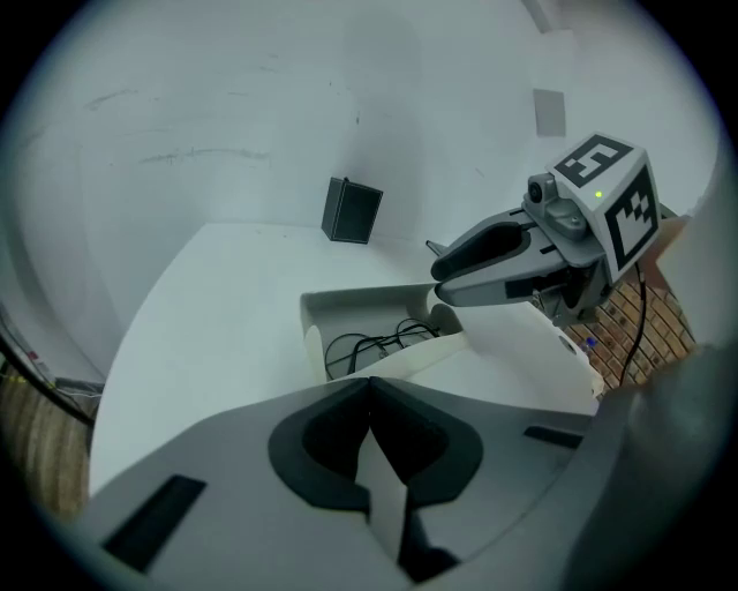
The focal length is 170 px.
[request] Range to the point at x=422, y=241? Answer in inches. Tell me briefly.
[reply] About 22.6 inches from the camera.
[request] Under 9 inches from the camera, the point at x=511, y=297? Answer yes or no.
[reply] Yes.
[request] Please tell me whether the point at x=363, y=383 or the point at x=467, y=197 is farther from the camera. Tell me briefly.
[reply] The point at x=467, y=197 sits farther back.
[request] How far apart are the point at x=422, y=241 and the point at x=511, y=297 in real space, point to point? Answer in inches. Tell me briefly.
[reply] Estimated: 19.9 inches.
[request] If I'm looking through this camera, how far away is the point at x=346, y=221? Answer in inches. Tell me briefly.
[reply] 13.1 inches or so.
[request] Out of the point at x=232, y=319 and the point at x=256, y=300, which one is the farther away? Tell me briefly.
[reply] It would be the point at x=256, y=300.
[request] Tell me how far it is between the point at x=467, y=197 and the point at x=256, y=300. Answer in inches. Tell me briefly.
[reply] roughly 27.8 inches
